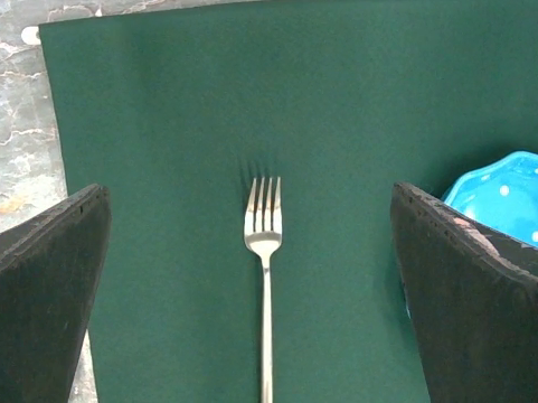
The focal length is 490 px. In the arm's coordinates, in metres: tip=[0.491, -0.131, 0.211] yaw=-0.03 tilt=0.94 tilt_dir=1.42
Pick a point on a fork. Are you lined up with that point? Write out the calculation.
Fork: at (262, 217)
Spot straight below the gripper: (205, 177)
Gap right in the picture ≈ 0.040 m
Gap up in the picture ≈ -0.029 m
Picture right, in the arm's axes = (cos(yaw), sin(yaw)) = (cos(-0.03), sin(-0.03)) = (1.000, -0.030)
Picture up, in the arm's axes = (-sin(yaw), cos(yaw)) = (0.030, 1.000)
Move = gap right × picture right + gap up × picture up = 0.040 × (1.000, -0.030) + (-0.029) × (0.030, 1.000) = (0.039, -0.030) m
Target = tip + move = (0.491, -0.131) + (0.039, -0.030) = (0.530, -0.161) m
Length of the move = √(0.039² + (-0.030)²) = 0.049 m
Lined up (within 0.02 m)? 0.049 ≥ 0.02, so no
